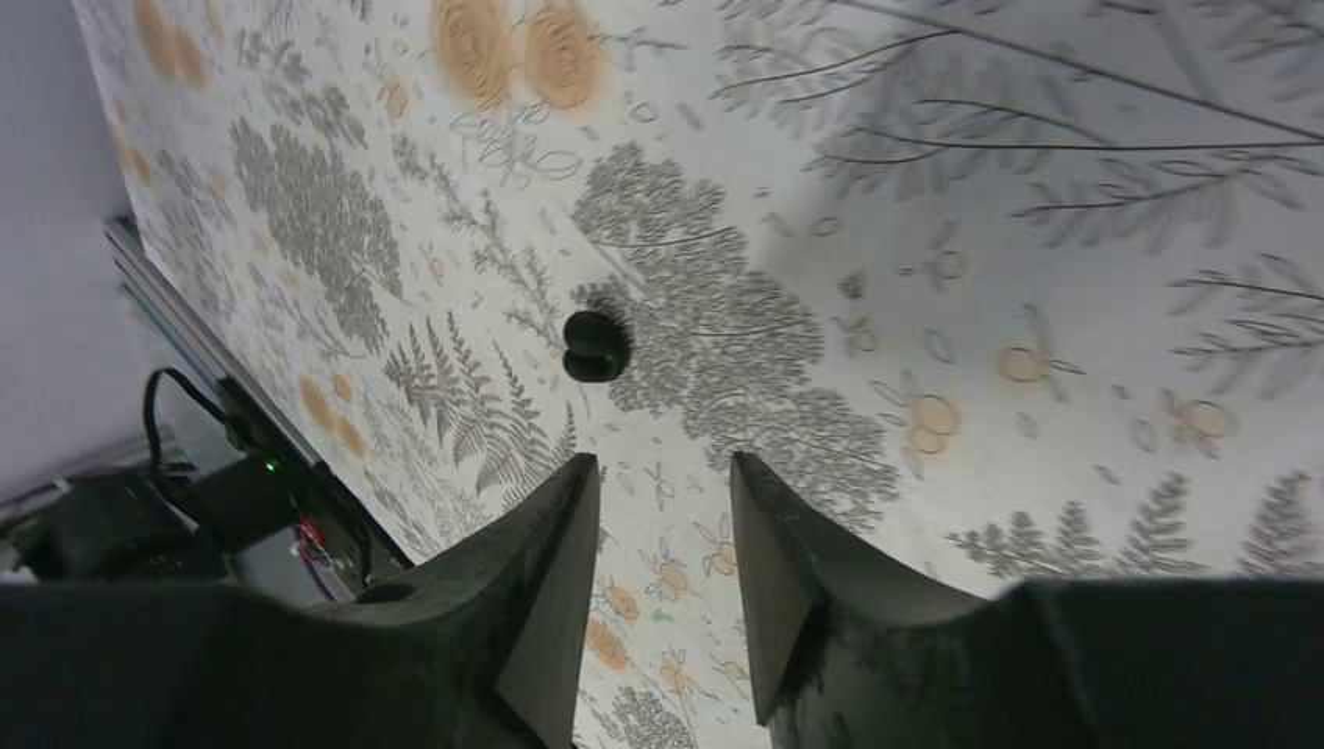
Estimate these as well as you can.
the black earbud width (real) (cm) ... 2.0
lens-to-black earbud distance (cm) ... 22.6
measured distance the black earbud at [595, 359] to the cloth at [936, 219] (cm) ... 11.8
